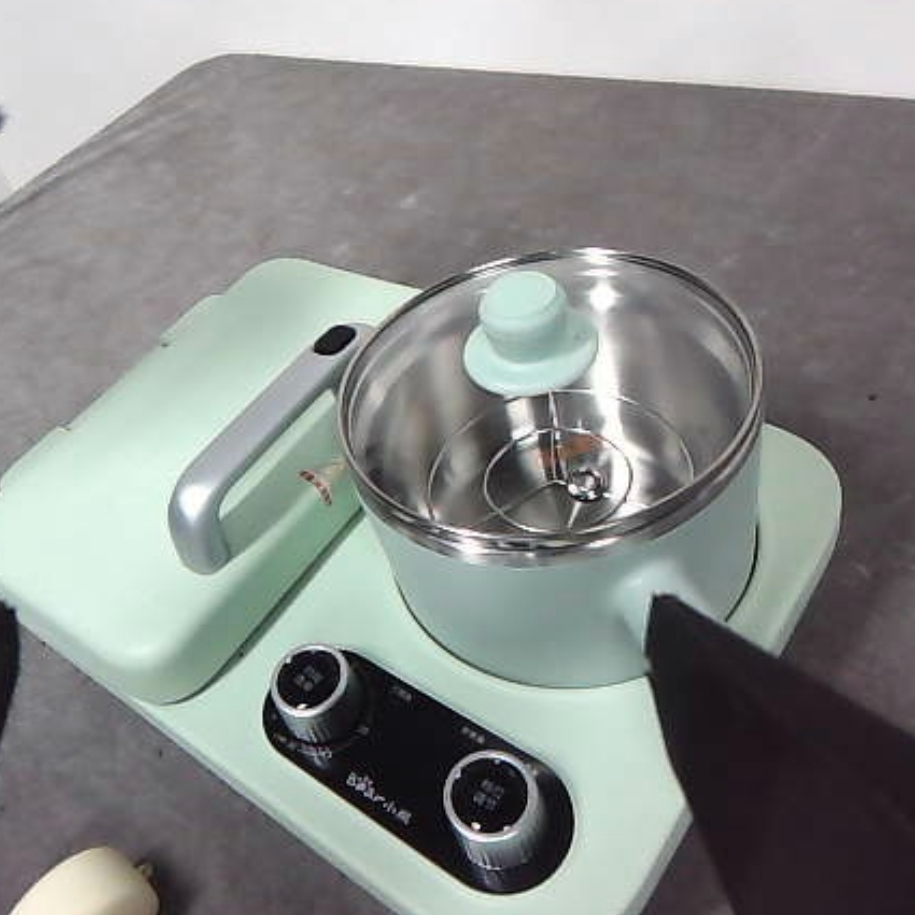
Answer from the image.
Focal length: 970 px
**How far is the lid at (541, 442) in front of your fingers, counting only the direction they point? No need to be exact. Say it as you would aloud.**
Two hundred fifty-two millimetres.

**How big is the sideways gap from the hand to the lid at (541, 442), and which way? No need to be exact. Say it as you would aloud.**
Right by eighty-four millimetres.

